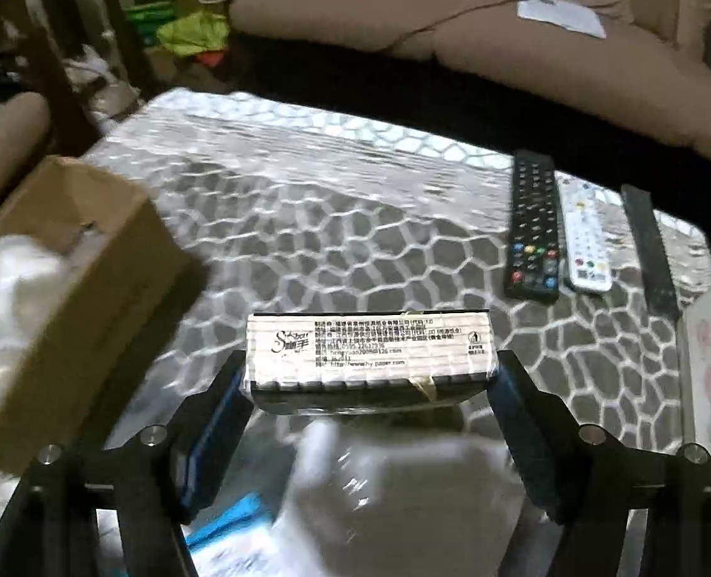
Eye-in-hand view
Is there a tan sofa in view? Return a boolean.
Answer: true
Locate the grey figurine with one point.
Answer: No grey figurine in view, so I can't say.
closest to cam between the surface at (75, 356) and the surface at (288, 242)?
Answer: the surface at (75, 356)
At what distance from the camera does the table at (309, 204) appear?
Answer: 37.1 centimeters
